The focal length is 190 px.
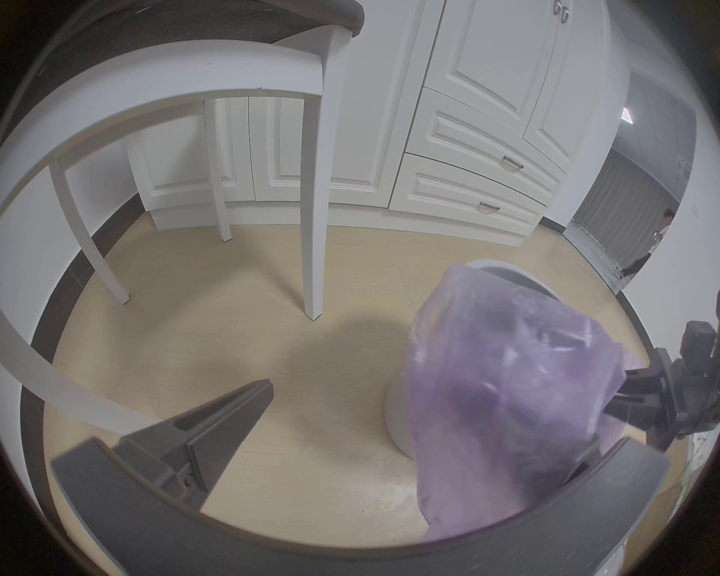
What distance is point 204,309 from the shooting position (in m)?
0.34

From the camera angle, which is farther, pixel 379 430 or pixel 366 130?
pixel 366 130

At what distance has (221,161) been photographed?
1.245 ft

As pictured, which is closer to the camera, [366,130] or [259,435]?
[259,435]

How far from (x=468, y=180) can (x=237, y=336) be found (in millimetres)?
763

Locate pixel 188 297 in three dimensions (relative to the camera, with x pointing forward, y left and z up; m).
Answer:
(0.346, 0.383, -0.019)

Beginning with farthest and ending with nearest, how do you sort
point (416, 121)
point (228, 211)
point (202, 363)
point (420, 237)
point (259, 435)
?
point (420, 237), point (228, 211), point (416, 121), point (202, 363), point (259, 435)

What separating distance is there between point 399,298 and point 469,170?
475mm

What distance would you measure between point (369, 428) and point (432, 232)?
0.67m

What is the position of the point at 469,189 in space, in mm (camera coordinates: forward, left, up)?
(559, -372, 337)

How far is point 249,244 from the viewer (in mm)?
494

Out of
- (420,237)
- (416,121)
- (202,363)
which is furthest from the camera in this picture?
(420,237)

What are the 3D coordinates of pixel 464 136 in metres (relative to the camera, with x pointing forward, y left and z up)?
(0.421, -0.298, 0.434)

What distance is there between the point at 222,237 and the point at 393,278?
49.1 cm

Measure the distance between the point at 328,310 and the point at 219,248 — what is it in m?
0.37

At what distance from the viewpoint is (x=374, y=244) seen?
1.942ft

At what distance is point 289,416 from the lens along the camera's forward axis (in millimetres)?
251

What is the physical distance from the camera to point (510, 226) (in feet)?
2.33

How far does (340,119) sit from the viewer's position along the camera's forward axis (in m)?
0.37

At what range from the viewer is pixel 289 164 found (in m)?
0.43

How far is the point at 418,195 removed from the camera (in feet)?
1.86

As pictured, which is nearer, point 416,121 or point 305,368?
point 305,368

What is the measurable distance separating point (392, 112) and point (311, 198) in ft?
1.31
